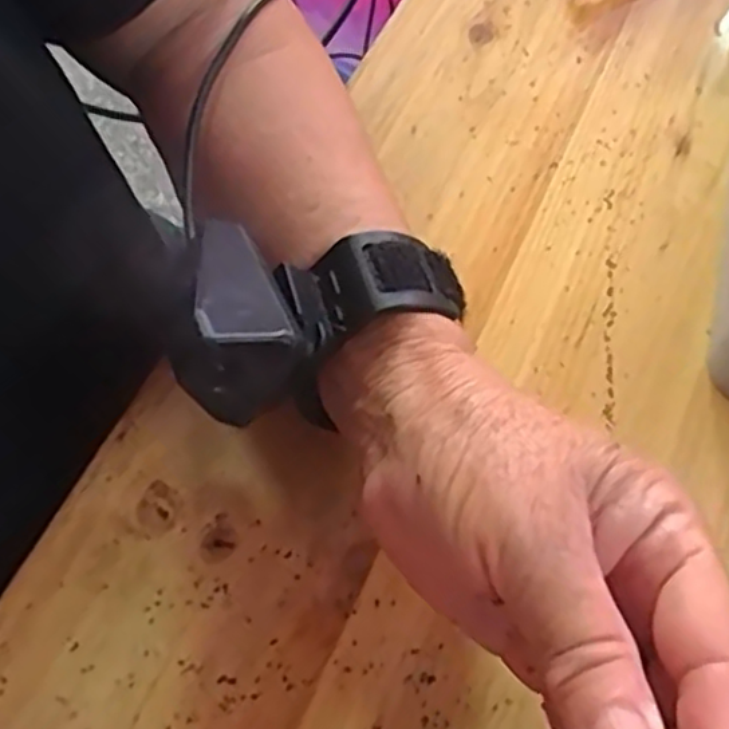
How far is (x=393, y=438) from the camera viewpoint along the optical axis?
0.783ft

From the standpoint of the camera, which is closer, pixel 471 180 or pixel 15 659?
pixel 15 659

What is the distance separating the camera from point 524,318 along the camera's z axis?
13.07 inches

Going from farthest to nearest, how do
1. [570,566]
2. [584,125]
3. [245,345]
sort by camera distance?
[584,125] → [245,345] → [570,566]

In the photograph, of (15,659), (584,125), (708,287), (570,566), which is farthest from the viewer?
(584,125)

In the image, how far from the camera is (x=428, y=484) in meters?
0.22

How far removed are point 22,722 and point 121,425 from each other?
0.318 ft

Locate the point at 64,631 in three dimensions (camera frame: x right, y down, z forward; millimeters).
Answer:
(-95, 86, 300)

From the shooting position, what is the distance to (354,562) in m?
0.30

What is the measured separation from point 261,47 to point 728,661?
0.823 feet

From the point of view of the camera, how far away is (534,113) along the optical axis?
37.0cm

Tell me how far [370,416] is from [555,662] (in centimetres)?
8.9

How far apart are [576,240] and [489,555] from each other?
0.590 ft

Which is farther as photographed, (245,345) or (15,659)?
(15,659)

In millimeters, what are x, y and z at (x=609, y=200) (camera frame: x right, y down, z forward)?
(106, -71, 349)

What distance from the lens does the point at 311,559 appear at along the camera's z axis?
30.4cm

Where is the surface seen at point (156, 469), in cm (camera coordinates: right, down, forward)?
(-7.2, 3.6, 31.9)

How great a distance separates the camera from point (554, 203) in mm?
353

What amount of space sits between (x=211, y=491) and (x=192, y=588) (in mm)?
33

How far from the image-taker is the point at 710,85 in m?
0.37

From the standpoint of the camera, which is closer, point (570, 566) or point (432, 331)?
point (570, 566)

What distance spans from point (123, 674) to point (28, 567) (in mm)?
50

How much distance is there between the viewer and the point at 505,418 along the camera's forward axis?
0.22 m
